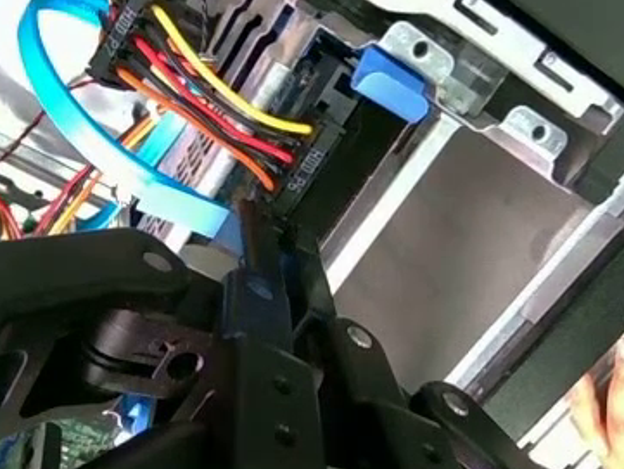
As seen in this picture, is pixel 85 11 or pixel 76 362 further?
pixel 85 11

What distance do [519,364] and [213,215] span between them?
8.5 cm

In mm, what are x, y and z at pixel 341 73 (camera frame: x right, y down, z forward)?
(6, -35, 157)

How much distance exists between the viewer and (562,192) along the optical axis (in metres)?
0.202

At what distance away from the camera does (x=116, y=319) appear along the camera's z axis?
102 millimetres

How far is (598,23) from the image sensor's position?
0.473 ft

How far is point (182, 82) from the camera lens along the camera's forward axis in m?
0.153

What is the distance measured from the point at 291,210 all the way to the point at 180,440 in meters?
0.087

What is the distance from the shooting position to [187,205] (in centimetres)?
15.7

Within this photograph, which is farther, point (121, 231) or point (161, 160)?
point (161, 160)

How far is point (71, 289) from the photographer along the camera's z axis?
0.092 meters

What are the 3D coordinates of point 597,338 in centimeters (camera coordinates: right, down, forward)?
(7.0, 2.6, 17.8)

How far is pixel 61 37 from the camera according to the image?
0.282m

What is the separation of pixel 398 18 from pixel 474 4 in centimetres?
1.7

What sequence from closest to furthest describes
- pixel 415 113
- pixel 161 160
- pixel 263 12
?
pixel 415 113, pixel 263 12, pixel 161 160

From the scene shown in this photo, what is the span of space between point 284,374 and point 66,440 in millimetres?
296

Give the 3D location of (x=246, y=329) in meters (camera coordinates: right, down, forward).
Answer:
(-0.010, 0.015, 0.106)

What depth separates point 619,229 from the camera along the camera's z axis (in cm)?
17.0

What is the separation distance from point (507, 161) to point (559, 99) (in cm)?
8.4

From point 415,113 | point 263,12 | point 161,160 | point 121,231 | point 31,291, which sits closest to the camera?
point 31,291

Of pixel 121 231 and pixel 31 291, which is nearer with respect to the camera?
pixel 31 291

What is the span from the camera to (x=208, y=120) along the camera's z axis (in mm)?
155

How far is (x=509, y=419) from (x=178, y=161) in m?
0.120
